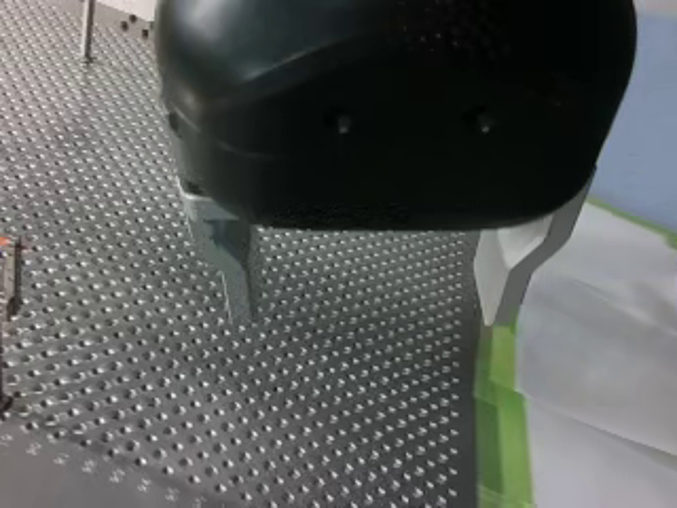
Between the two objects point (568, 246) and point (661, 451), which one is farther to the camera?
point (568, 246)

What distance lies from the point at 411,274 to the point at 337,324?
13.2 cm

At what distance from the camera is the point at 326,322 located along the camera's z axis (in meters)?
0.62

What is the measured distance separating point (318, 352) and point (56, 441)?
23.2 cm

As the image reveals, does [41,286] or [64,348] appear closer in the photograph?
[64,348]

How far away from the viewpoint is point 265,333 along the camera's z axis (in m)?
0.58

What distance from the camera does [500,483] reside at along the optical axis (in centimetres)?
55.4

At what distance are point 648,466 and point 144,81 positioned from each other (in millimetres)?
721

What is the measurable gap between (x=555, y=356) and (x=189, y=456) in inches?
16.45

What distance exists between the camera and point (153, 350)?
531 millimetres

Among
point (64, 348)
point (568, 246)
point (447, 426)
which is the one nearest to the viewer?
point (64, 348)

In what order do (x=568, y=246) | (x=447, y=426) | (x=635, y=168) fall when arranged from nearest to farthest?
(x=447, y=426) → (x=568, y=246) → (x=635, y=168)

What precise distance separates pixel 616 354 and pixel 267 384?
1.400 ft

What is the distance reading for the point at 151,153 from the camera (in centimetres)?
72.1

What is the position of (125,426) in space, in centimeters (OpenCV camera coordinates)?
(-15.9, 12.9, 47.5)

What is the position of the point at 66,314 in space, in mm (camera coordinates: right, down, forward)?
(-226, 50, 529)

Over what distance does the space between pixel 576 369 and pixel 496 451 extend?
0.18 meters

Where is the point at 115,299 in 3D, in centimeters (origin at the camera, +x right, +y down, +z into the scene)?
(-19.5, 4.0, 55.6)

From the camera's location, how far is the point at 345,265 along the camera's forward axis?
688 millimetres

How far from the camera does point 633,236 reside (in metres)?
0.96

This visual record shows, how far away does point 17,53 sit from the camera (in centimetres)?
77.9

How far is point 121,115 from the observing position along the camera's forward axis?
755 millimetres

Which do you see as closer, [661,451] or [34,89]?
[661,451]
